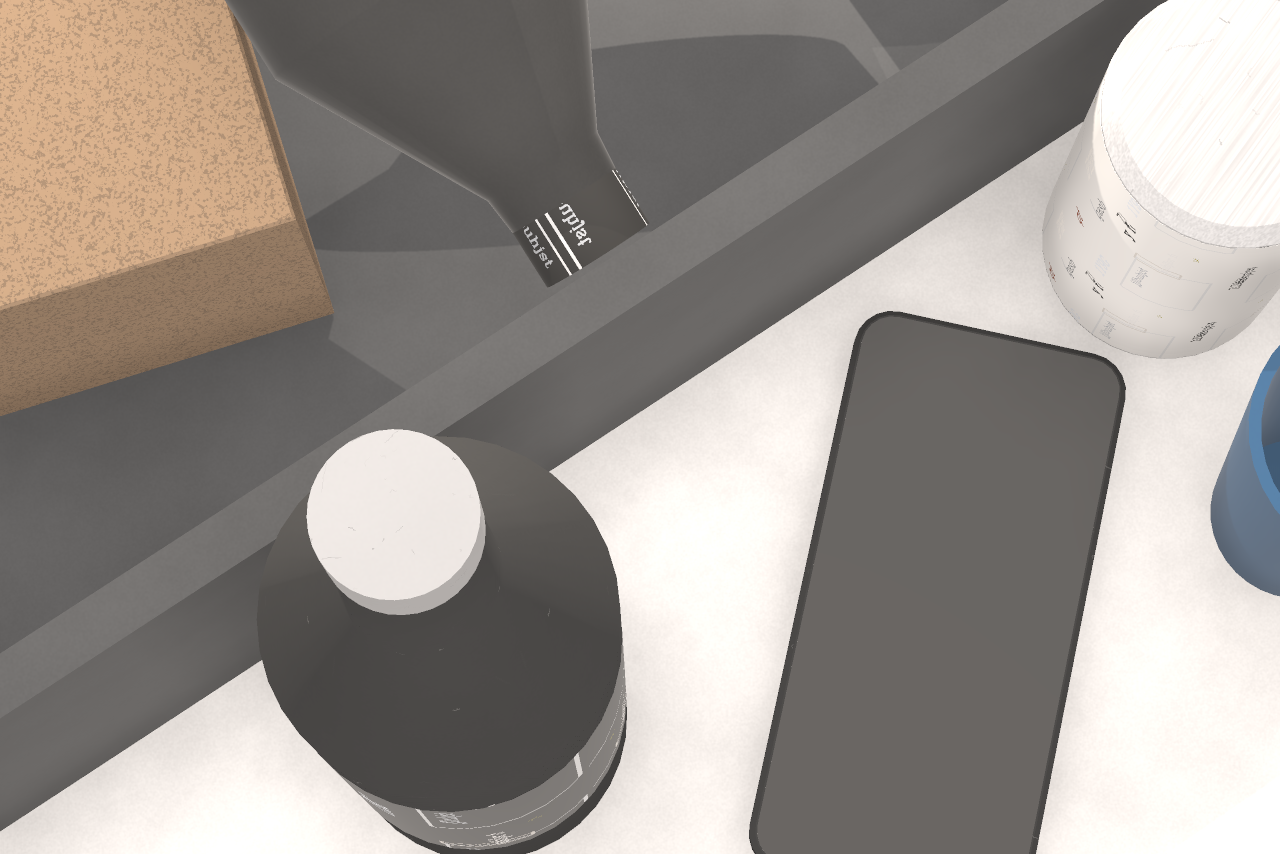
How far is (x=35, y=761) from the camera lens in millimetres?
770

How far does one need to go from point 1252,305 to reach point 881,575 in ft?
0.40

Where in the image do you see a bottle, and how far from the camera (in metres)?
(449, 640), 0.581 metres

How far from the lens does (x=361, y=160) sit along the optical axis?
0.85 metres

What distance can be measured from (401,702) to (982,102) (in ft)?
0.80

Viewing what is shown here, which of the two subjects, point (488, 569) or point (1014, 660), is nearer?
point (488, 569)

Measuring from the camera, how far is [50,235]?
753mm

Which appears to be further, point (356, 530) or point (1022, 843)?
point (1022, 843)

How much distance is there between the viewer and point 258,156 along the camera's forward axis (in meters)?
0.76

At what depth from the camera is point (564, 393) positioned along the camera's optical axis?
764 millimetres

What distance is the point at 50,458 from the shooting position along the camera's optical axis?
838 mm

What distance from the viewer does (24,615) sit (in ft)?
2.72

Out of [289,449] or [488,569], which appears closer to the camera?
[488,569]

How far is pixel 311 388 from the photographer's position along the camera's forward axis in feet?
2.76

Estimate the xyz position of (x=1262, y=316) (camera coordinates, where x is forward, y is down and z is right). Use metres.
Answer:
(0.848, -0.030, 0.171)

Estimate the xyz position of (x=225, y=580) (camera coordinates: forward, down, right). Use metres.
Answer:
(0.721, 0.036, -0.097)

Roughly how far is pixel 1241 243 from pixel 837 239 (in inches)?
4.52

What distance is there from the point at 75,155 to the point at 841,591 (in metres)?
0.23
